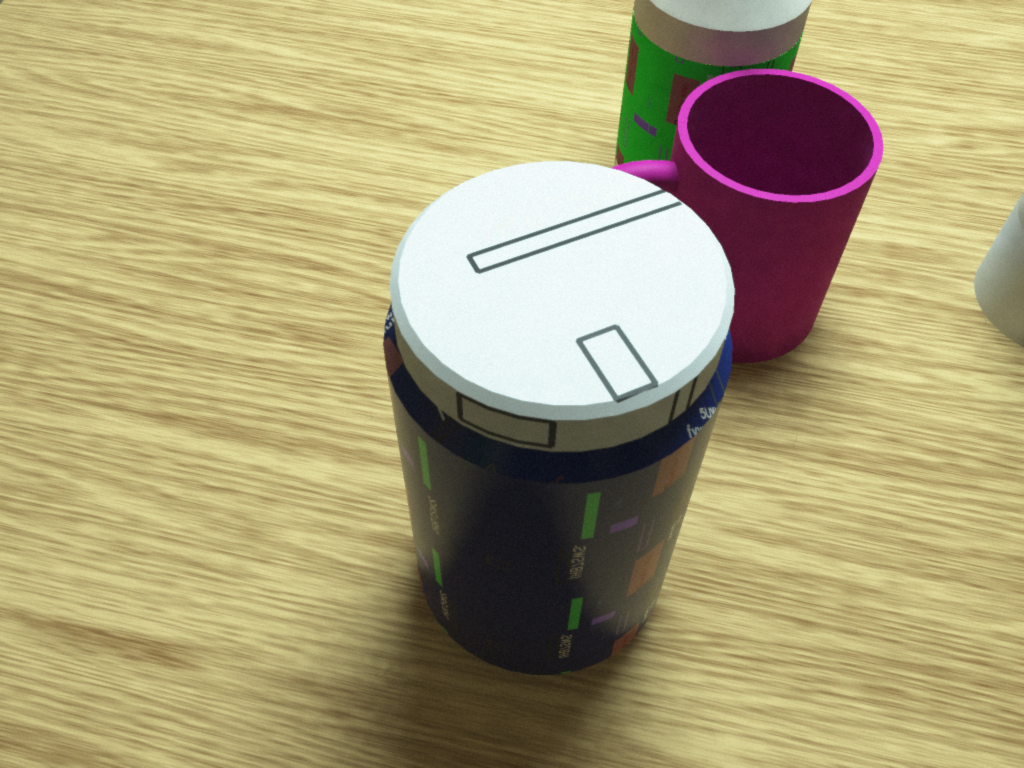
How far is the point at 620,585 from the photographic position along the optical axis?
0.24 m

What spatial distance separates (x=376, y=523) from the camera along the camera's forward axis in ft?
1.03

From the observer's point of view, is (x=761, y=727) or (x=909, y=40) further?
(x=909, y=40)

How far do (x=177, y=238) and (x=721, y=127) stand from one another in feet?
0.72

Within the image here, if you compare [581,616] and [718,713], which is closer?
[581,616]

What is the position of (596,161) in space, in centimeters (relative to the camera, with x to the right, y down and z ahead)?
(3.7, -9.7, 42.1)

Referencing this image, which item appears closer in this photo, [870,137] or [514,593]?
[514,593]

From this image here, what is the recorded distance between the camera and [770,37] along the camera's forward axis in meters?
0.32

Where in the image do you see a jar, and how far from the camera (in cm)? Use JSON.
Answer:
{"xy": [553, 403], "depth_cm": 17.8}

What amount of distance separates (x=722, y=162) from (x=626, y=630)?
0.591 ft

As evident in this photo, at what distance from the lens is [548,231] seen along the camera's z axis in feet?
0.67

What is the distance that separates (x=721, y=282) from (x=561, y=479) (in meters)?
0.05

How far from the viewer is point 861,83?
0.46 metres

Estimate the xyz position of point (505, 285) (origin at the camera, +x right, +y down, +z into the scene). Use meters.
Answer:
(-0.001, -0.020, 0.195)

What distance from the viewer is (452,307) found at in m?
0.19

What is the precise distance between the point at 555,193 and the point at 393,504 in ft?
0.47

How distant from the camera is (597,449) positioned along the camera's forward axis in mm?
190

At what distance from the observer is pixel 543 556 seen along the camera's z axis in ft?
0.71
